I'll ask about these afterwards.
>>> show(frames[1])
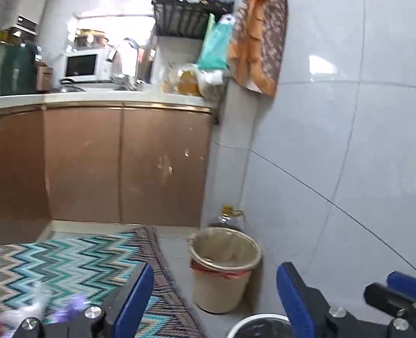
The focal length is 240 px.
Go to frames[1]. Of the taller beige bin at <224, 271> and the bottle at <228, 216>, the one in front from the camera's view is the taller beige bin.
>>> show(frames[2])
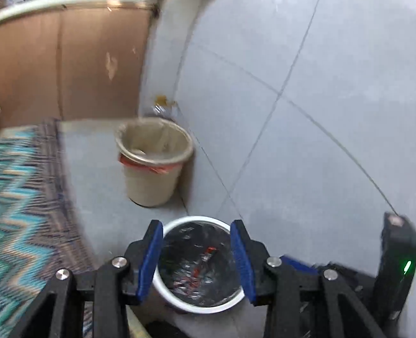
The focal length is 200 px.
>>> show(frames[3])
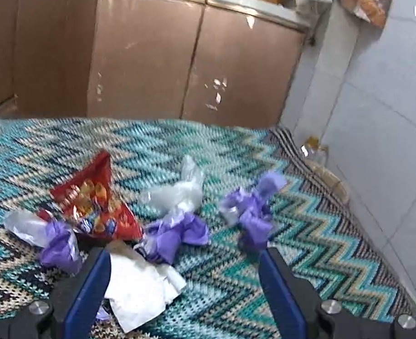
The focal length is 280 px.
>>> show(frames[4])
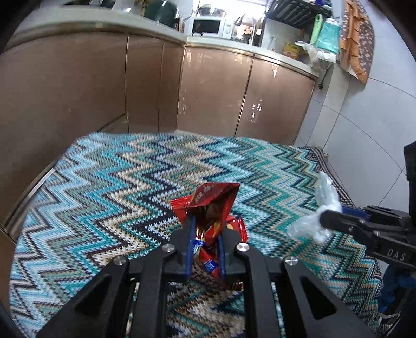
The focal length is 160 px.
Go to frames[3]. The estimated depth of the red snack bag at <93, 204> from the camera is 21.4 centimeters.
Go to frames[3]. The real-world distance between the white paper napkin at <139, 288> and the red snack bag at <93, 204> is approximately 7.8 centimeters.
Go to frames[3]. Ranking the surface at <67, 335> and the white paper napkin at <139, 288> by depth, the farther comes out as the white paper napkin at <139, 288>.
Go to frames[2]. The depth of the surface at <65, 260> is 14.4 centimeters.
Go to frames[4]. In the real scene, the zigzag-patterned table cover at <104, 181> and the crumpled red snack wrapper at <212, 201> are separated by 18.2 centimeters, point to point.
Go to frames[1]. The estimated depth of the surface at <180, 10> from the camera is 104.5 centimeters.
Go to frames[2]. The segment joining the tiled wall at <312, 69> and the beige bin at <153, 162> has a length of 48.4 centimeters.
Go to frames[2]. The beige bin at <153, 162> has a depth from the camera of 57.7 centimeters.
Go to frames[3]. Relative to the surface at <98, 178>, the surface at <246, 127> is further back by 109.3 centimeters.
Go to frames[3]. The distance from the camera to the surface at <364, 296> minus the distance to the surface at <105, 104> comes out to -98.0 centimeters.
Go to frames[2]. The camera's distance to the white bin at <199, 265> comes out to 52.8 centimeters.
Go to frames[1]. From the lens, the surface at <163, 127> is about 114.5 centimeters away.
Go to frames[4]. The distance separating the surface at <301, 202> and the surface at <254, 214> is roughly 9.9 centimeters.
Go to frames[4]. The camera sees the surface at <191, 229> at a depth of 9.6 centimeters.
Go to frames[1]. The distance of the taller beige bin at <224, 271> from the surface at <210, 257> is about 25.6 centimeters.
